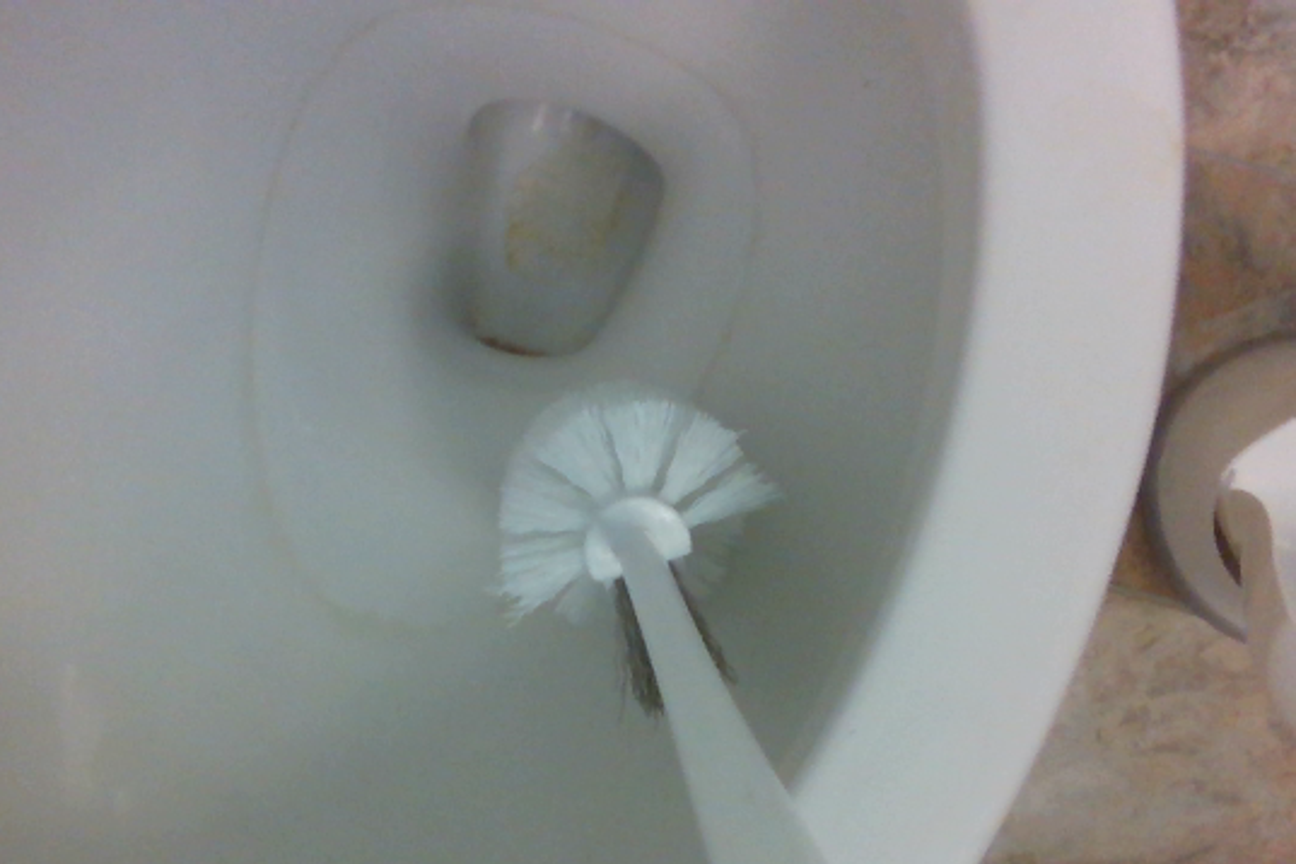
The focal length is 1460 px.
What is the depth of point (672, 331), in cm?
50.8
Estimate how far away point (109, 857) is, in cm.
39.8
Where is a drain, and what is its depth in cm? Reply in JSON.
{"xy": [561, 218], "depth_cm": 58.1}
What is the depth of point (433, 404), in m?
0.52
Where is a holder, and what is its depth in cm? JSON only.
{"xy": [1229, 517], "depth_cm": 60.0}
